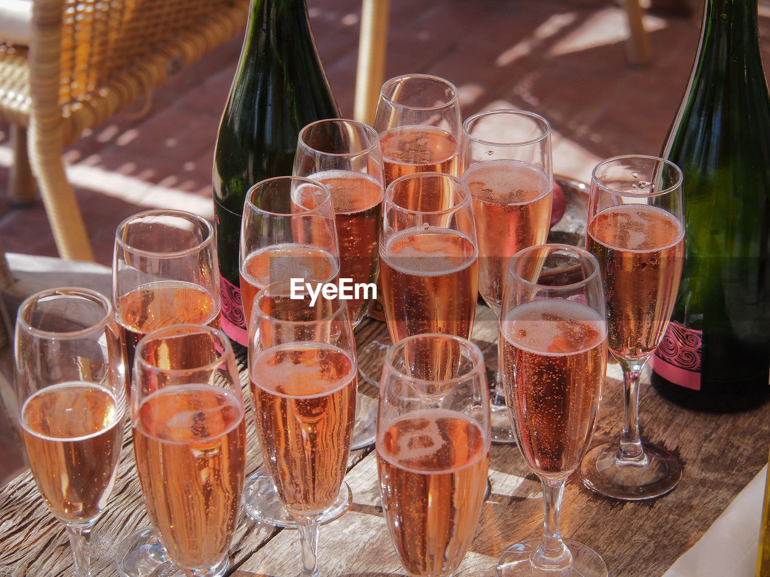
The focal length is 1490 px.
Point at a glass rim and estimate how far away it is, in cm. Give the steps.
Position in the image: (166, 213)
Endpoints: (115, 235), (213, 231)
Size in pixels = sqrt((213 - 115)**2 + (235 - 231)**2) = 98 px
True size ~ 5.4 cm
Distance from the camera = focal length * true size / size in pixels = 1490 * 5.4 / 98 = 82.1 cm
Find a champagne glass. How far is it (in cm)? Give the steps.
Position in the image: (286, 256)
Endpoints: (280, 524), (289, 176)
Size in pixels = sqrt((289 - 280)**2 + (524 - 176)**2) = 348 px
True size ~ 19.7 cm
Distance from the camera = focal length * true size / size in pixels = 1490 * 19.7 / 348 = 84.3 cm
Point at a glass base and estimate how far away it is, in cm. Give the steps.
Position in the image: (275, 509)
Endpoints: (243, 499), (349, 508)
Size in pixels = sqrt((349 - 243)**2 + (508 - 499)**2) = 106 px
True size ~ 6.0 cm
Distance from the camera = focal length * true size / size in pixels = 1490 * 6.0 / 106 = 84.3 cm
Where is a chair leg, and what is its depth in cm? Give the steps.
Position in the image: (59, 198)
Endpoints: (33, 128), (81, 260)
Size in pixels = sqrt((81 - 33)**2 + (260 - 128)**2) = 140 px
True size ~ 15.3 cm
Distance from the camera = focal length * true size / size in pixels = 1490 * 15.3 / 140 = 162.8 cm
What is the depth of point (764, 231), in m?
0.925
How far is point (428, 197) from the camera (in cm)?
84.3
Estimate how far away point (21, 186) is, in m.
2.085
